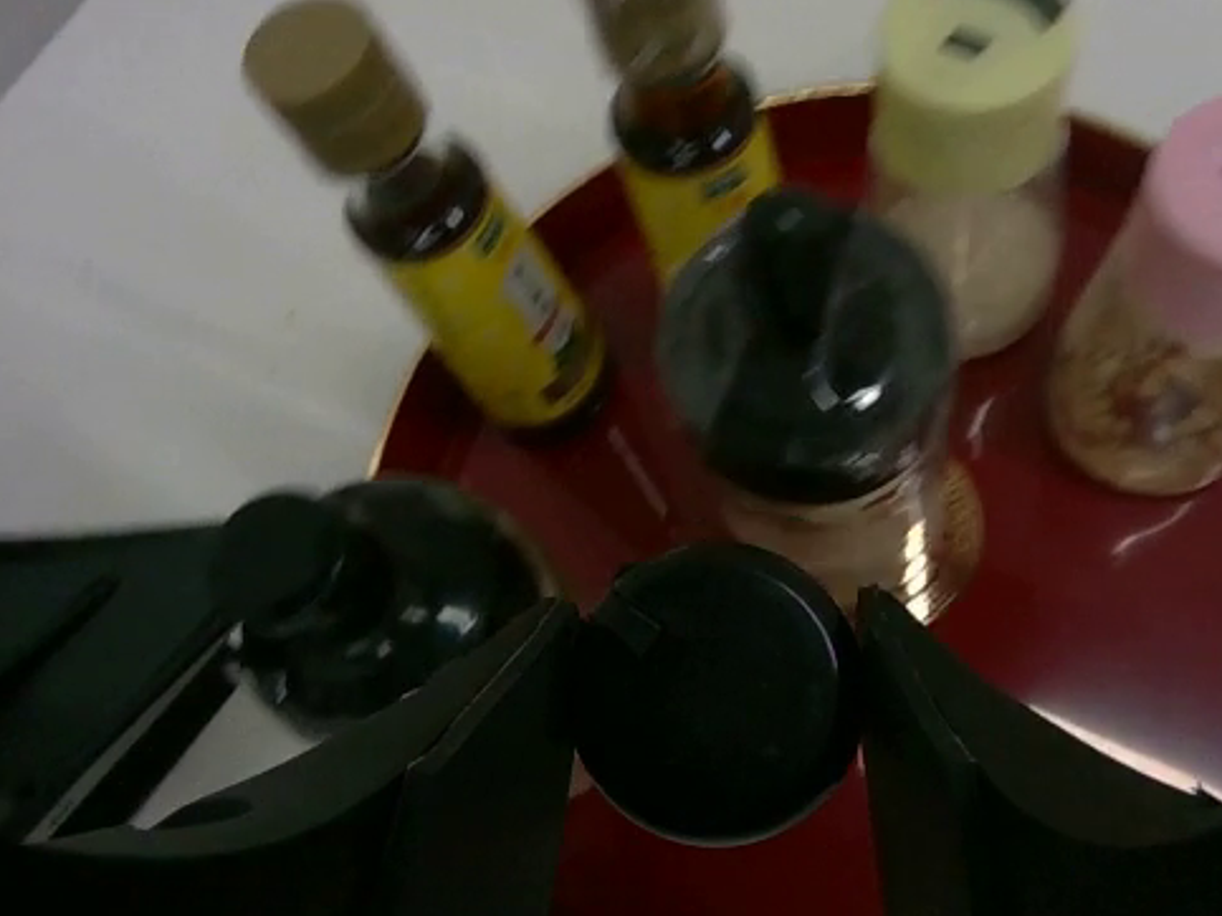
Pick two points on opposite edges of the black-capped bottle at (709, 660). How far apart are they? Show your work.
Actual size ≈ 4.0 cm
Edges: (704, 546), (719, 847)
Size in pixels = √((719 - 704)² + (847 - 546)²) = 301 px
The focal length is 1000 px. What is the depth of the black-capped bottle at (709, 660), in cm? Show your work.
Distance = focal length · actual size / size in pixels = 1000 · 4.0 / 301 = 13.3 cm
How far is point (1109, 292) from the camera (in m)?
0.243
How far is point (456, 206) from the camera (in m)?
0.233
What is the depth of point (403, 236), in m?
0.232
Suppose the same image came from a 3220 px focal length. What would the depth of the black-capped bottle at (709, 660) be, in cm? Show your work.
Distance = focal length · actual size / size in pixels = 3220 · 4.0 / 301 = 42.8 cm
